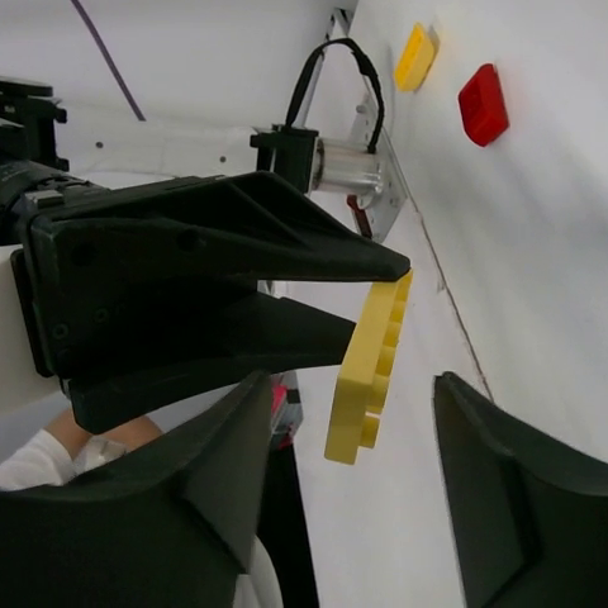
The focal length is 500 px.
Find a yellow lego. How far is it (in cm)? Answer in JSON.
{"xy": [361, 386], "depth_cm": 13.9}
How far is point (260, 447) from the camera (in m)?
0.129
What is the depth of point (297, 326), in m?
0.215
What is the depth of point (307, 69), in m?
0.580
